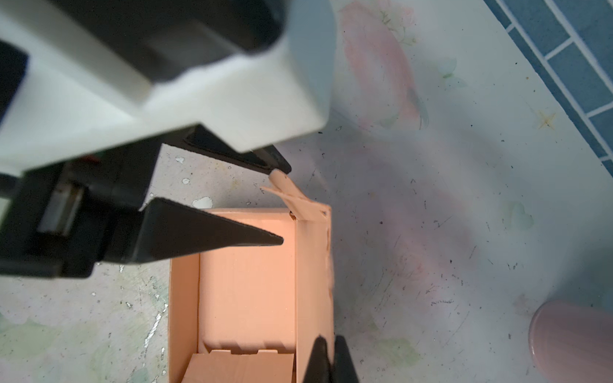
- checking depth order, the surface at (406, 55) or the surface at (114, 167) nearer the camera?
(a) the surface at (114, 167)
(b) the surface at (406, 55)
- (a) the surface at (114, 167)
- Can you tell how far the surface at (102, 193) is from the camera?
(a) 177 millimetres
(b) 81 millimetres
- (b) 81 millimetres
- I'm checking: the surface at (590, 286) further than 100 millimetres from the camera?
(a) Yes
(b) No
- (a) Yes
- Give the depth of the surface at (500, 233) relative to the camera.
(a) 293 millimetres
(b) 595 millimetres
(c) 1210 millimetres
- (a) 293 millimetres
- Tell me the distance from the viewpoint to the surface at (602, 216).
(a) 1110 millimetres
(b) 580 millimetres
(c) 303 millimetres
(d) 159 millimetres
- (c) 303 millimetres
